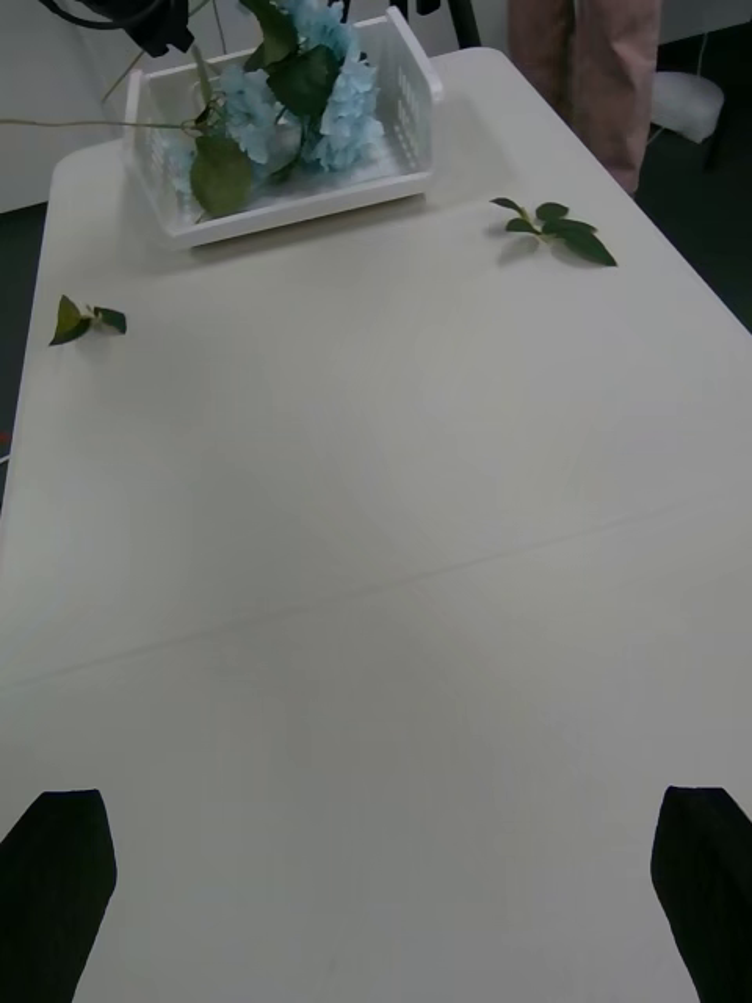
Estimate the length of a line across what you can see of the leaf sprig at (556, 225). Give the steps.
True span ≈ 13.3 cm
Endpoints: (491, 201), (602, 242)
Span in the image = √((602 - 491)² + (242 - 201)²) = 118 px
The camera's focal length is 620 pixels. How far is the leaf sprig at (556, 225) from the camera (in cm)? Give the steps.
Distance = focal length × true span / span in the image = 620 × 13.3 / 118 = 69.9 cm
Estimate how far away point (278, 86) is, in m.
0.72
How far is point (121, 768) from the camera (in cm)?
43.3
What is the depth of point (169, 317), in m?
0.70
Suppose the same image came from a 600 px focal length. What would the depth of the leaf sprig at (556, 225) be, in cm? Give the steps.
Distance = focal length × true span / span in the image = 600 × 13.3 / 118 = 67.6 cm
